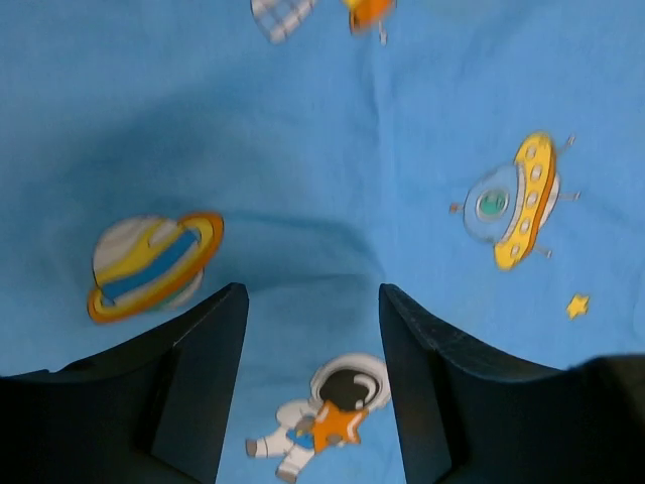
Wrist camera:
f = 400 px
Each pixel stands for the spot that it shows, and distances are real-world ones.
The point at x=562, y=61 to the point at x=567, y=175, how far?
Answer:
1.8 in
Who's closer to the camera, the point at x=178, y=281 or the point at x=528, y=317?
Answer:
The point at x=178, y=281
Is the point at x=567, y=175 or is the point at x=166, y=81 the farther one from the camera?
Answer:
The point at x=567, y=175
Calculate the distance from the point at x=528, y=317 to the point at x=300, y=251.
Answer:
4.5 in
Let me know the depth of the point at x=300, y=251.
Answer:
6.1 in
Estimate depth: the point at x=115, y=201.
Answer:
5.4 in
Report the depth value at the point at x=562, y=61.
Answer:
5.8 in
